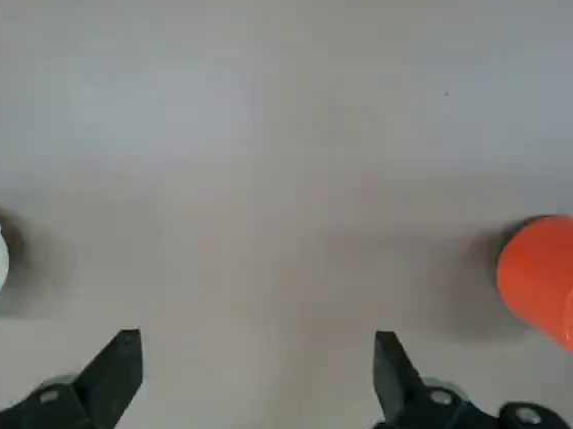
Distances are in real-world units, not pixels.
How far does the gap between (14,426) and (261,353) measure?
0.594 meters

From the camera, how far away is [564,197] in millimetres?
600

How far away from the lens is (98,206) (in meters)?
0.599

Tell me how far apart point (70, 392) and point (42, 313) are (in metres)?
0.658

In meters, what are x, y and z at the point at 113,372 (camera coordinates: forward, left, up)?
(0.118, 0.052, -0.048)

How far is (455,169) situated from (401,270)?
0.575ft

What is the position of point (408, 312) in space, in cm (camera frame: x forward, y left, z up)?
(64.6, -19.8, -15.9)

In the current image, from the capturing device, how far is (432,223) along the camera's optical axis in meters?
0.612

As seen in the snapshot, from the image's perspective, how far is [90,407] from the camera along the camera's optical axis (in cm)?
10.7

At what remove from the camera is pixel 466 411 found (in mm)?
94

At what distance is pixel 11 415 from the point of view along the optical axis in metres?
0.095

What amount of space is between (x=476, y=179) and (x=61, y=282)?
67.0 cm

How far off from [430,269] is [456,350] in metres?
0.152

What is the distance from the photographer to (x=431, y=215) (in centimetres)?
60.9

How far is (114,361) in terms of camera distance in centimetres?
12.0

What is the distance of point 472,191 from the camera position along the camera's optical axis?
0.600m

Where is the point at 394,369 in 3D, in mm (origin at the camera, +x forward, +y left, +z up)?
(112, -30, -44)
